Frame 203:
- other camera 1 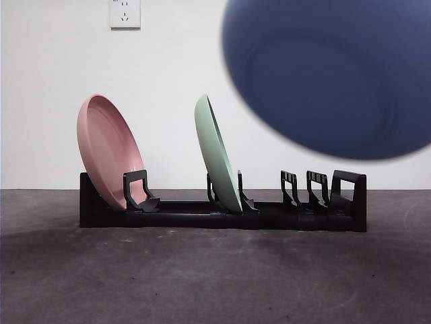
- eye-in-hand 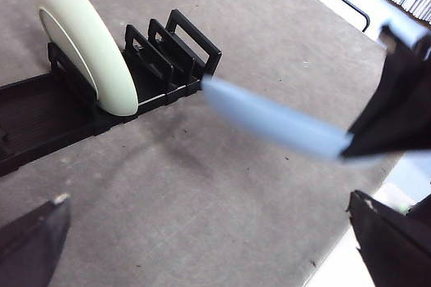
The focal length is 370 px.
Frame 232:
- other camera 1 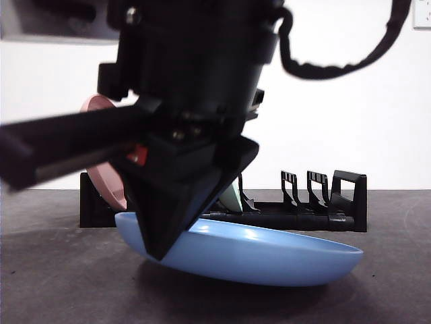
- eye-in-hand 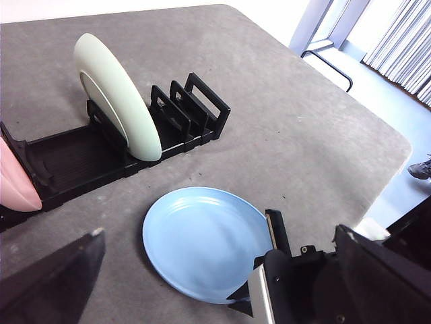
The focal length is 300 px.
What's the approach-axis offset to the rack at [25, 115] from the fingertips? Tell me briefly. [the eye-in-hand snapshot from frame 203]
34 centimeters in the pointing direction.

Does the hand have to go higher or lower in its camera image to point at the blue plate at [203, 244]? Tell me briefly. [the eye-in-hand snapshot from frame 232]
Down, in the camera frame.

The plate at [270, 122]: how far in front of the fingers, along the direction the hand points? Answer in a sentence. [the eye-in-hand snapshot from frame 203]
The plate at [270, 122] is 23 centimeters ahead.

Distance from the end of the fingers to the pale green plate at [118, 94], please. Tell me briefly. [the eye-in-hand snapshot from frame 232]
approx 30 centimeters

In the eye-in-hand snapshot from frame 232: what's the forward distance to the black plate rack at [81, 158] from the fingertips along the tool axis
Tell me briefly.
35 centimeters or so.

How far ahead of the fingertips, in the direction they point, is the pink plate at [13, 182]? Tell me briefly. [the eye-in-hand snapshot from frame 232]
The pink plate at [13, 182]: 18 centimeters.

